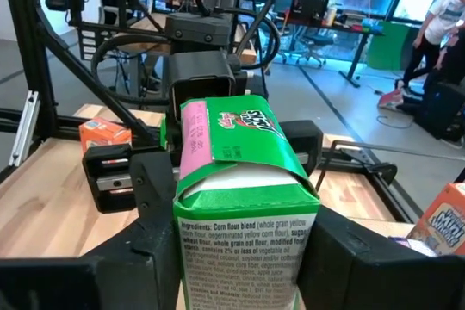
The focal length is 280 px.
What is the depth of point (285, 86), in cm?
362.3
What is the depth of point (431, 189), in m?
2.04
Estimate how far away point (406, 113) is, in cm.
326.4
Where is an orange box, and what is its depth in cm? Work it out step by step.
Location: (101, 133)
Edge pixels: (80, 137), (123, 127)
Apparent size = √((123 - 80)² + (137 - 127)²) = 44 px
Actual size ≈ 7.3 cm
Distance = focal length × actual size / apparent size = 280 × 7.3 / 44 = 46.5 cm
